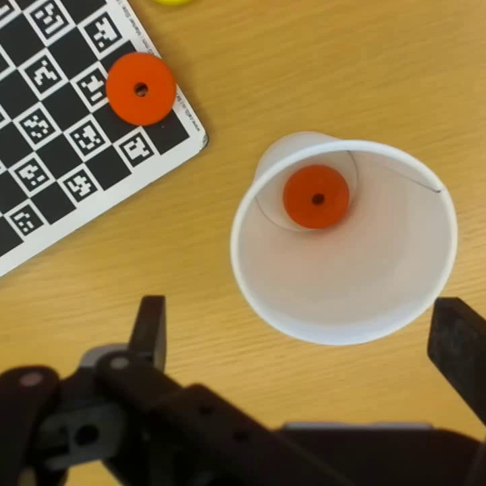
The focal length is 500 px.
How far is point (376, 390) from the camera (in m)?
0.35
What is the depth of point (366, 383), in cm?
34.8
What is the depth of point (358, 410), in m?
0.36
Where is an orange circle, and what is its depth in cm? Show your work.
Position in the image: (140, 83)
Edge pixels: (141, 52), (141, 125)
Span in the image = 125 - 52 = 73 px
True span ≈ 3.6 cm
Distance = focal length * true span / span in the image = 500 * 3.6 / 73 = 24.7 cm
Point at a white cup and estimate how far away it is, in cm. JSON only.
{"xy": [341, 282], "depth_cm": 24.2}
